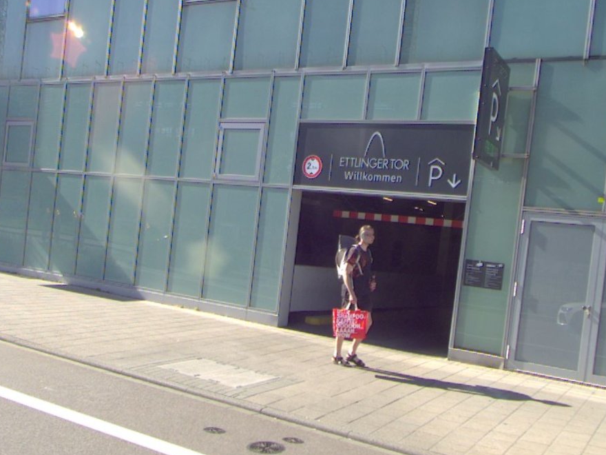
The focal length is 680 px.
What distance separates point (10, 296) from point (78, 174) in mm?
3755

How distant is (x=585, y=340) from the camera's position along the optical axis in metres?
9.93

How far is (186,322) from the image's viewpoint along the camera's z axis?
39.0ft

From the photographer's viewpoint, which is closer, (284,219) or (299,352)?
(299,352)

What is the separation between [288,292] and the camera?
41.7ft

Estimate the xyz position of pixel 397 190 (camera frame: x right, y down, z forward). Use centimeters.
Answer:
(159, -58, 1155)

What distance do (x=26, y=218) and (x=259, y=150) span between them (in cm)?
680

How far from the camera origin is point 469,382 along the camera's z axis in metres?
9.27

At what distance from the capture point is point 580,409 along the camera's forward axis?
825 cm

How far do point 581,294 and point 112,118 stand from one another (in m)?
10.3

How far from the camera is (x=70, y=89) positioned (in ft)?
52.0

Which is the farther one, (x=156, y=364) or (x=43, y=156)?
(x=43, y=156)

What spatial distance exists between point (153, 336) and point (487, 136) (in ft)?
18.7

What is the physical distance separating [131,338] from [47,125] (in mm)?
8100

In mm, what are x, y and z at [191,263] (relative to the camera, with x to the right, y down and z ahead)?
(-2271, 700, 13672)

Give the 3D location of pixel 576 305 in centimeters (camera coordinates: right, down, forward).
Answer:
(400, 111, 1005)

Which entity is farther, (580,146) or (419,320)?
(419,320)

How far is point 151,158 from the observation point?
14.4 m

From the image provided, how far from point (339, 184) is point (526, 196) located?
3225 millimetres

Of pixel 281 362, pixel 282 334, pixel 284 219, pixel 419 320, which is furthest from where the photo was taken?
pixel 419 320

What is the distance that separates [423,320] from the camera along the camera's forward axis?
59.4 feet

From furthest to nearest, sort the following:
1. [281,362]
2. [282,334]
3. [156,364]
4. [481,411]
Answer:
[282,334], [281,362], [156,364], [481,411]

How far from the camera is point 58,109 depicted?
16032 mm
